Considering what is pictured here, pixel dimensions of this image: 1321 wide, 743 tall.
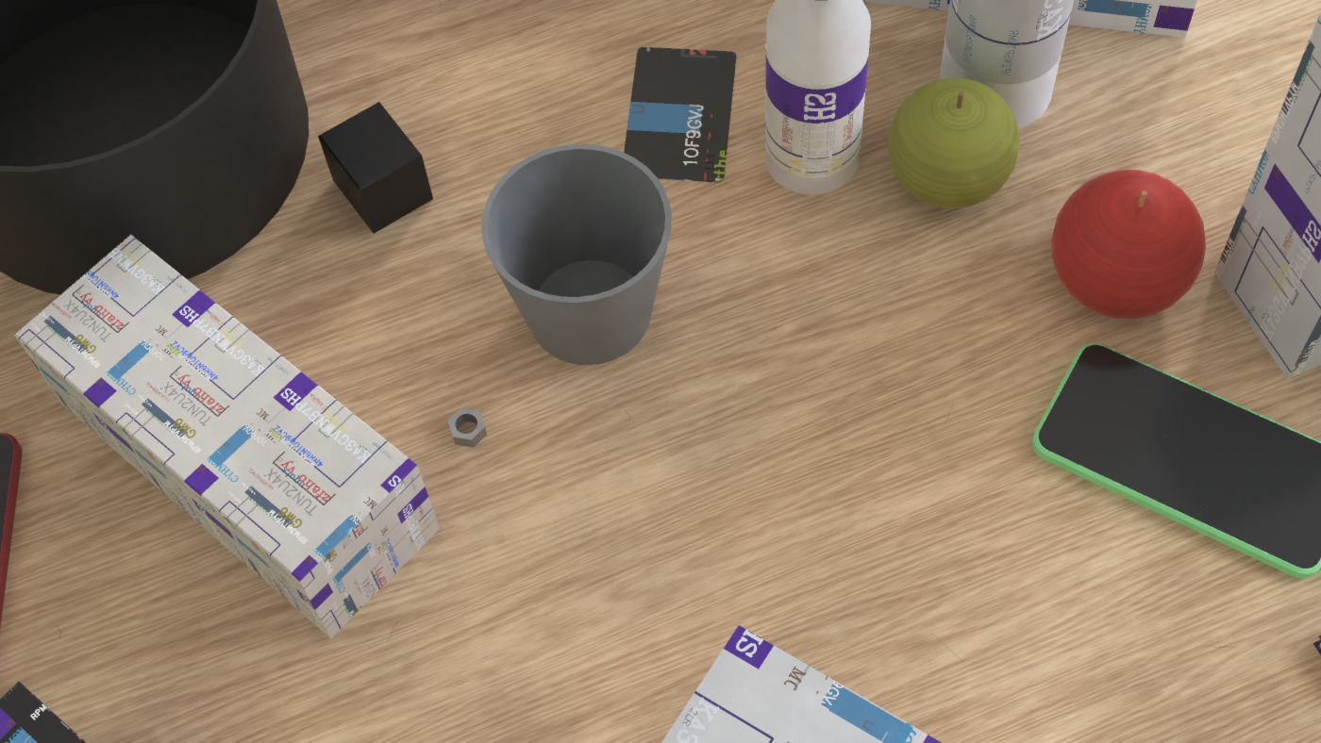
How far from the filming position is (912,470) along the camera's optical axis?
87.8 cm

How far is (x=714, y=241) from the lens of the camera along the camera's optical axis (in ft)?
3.102

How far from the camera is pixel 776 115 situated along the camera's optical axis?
36.01 inches

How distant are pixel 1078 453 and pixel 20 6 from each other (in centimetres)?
60.7

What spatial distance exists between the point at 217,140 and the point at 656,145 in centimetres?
22.8

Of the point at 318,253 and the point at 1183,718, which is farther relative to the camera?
the point at 318,253

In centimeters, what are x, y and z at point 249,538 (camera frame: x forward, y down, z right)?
(80.1, 7.2, -17.8)

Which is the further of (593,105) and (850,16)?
(593,105)

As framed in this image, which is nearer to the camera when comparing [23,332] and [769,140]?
[23,332]

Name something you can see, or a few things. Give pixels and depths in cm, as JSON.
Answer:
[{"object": "card", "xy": [681, 112], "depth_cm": 98.5}, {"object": "box", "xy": [232, 433], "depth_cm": 82.5}]

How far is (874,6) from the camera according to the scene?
1016 millimetres

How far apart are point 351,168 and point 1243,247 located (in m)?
0.437

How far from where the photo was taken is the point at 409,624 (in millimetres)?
850

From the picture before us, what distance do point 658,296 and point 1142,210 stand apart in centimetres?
23.8

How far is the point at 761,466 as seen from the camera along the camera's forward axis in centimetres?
88.2

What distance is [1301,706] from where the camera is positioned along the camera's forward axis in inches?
32.02

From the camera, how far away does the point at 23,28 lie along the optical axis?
1015mm

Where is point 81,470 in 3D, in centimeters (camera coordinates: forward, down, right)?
(89.6, 4.8, -28.0)
